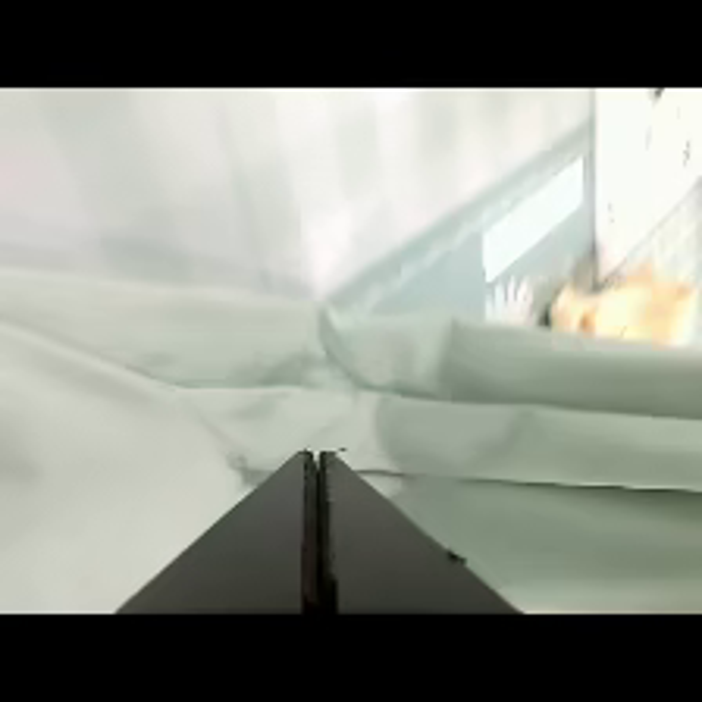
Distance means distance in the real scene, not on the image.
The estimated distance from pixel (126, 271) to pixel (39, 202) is 4.9 cm.
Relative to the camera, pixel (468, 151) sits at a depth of 49.7 cm.
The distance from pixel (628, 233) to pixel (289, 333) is 48.7 cm.
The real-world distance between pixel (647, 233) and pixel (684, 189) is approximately 12.0 cm.
